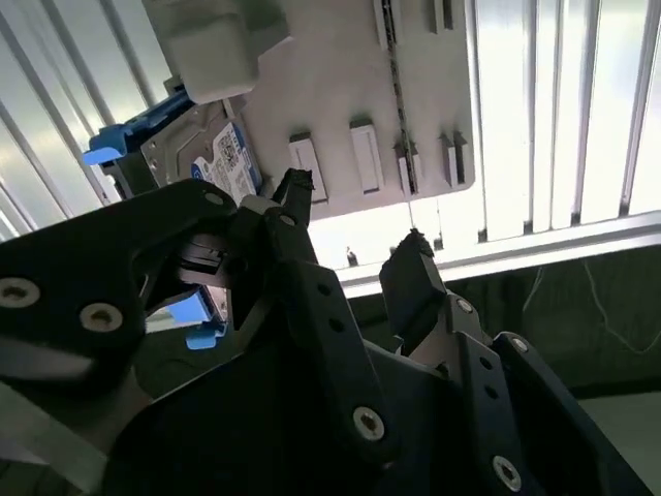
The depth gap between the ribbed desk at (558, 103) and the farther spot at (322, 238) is 70 mm.
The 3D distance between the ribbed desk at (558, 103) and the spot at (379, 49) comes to 143 mm.
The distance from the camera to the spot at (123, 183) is 180 mm.
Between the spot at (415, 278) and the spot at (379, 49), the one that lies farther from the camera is the spot at (379, 49).
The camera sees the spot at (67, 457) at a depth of 57 mm.
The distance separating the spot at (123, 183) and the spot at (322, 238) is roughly 213 mm.
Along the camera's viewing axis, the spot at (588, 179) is 335 mm out.
